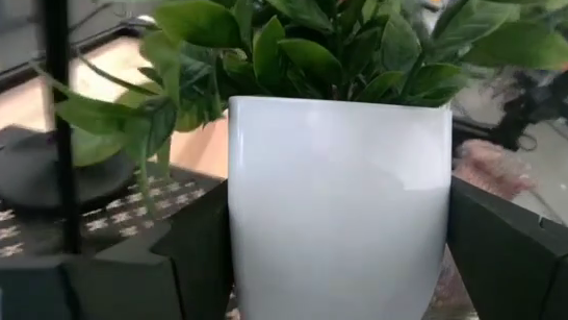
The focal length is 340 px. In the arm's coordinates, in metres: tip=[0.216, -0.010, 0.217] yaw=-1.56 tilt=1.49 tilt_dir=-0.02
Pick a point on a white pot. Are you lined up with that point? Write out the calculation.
White pot: pixel (338, 206)
Spot straight below the gripper: (345, 194)
Gap right in the image ~ -0.009 m
Gap up in the image ~ -0.028 m
Image right, in the arm's axes = (cos(yaw), sin(yaw)) = (cos(-1.56), sin(-1.56)) = (0.011, -1.000)
Image up, in the arm's axes = (-sin(yaw), cos(yaw)) = (1.000, 0.011)
Move = gap right * image right + gap up * image up = -0.009 * (0.011, -1.000) + (-0.028) * (1.000, 0.011) = (-0.028, 0.009) m
New position = tip + move = (0.216, -0.010) + (-0.028, 0.009) = (0.188, -0.001) m
Length of the move = sqrt((-0.028)**2 + 0.009**2) = 0.029 m
Lined up (within 0.02 m)? 0.029 >= 0.02, so no
